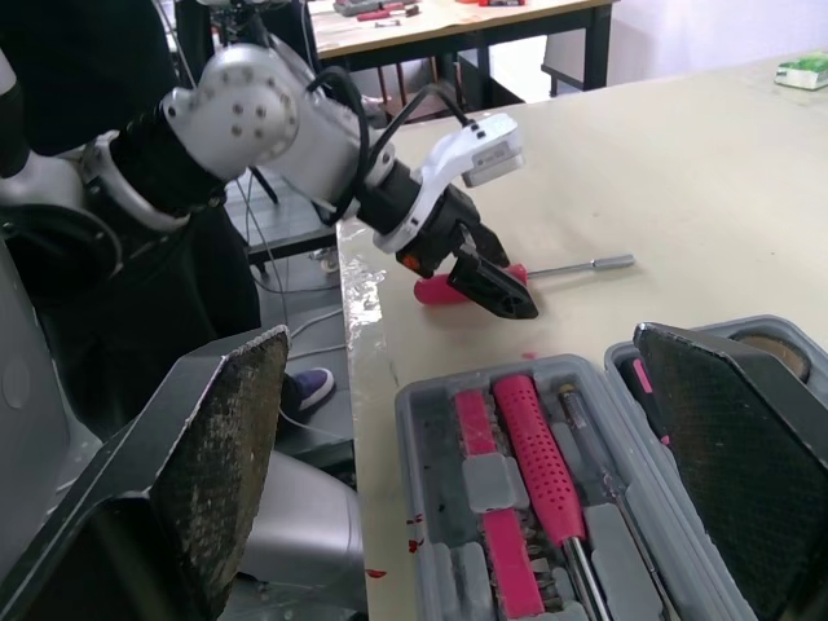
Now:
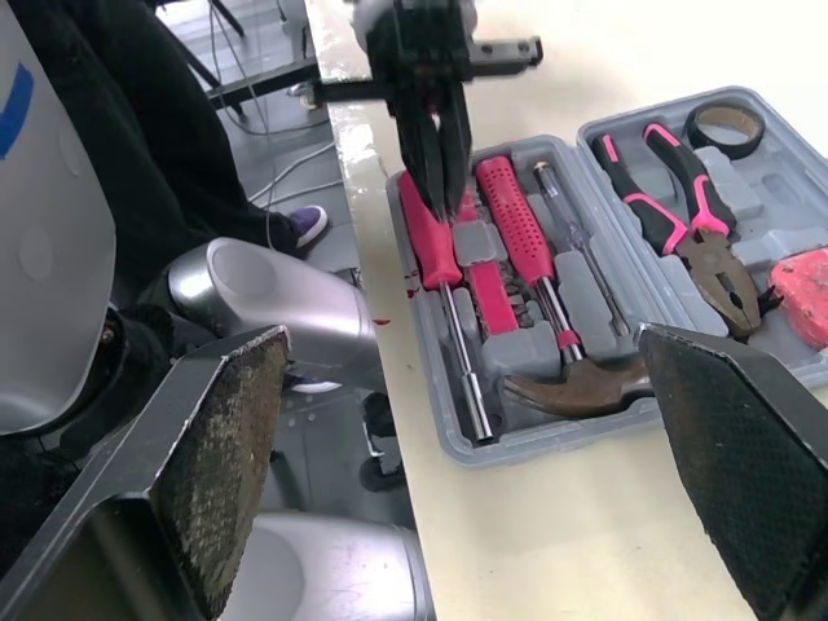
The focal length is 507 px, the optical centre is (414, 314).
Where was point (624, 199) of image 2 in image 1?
[662, 440]
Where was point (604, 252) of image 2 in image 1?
[645, 509]
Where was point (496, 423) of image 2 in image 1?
out of view
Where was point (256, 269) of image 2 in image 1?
hidden
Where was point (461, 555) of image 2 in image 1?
out of view
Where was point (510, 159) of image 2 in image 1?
[532, 380]
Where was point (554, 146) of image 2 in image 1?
[580, 369]
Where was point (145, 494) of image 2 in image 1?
on the gripper
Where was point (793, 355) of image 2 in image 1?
out of view
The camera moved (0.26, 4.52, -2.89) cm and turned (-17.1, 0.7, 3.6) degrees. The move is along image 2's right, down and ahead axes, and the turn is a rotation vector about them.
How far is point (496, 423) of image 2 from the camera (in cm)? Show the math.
In image 1: out of view, so can't triangulate
Depth ≈ 24.3 cm
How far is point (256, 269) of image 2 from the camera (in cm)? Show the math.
In image 1: hidden, so can't triangulate
Depth ≈ 42.5 cm
